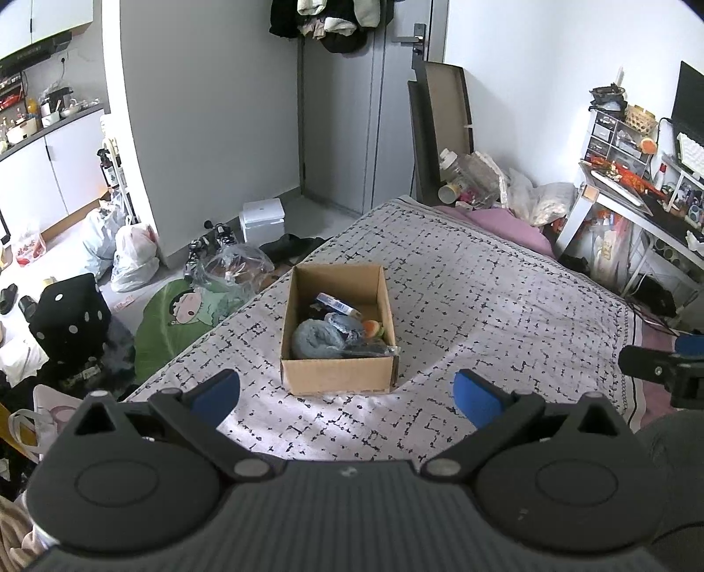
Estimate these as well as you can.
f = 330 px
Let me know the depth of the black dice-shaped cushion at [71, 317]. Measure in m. The camera is 0.840 m from the black dice-shaped cushion at [71, 317].
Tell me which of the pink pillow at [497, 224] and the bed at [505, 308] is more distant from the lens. The more distant is the pink pillow.
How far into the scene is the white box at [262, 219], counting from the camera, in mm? It's roughly 1452 mm from the lens.
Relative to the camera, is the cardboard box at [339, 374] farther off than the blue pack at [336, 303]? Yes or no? no
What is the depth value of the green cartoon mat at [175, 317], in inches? The depth is 45.9 in.
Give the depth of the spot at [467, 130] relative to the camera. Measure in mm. It's about 1118 mm away.
